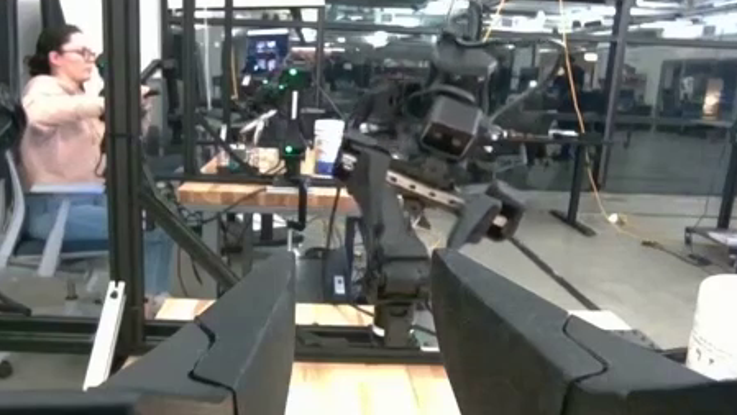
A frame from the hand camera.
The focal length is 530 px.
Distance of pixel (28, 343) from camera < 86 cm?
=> yep
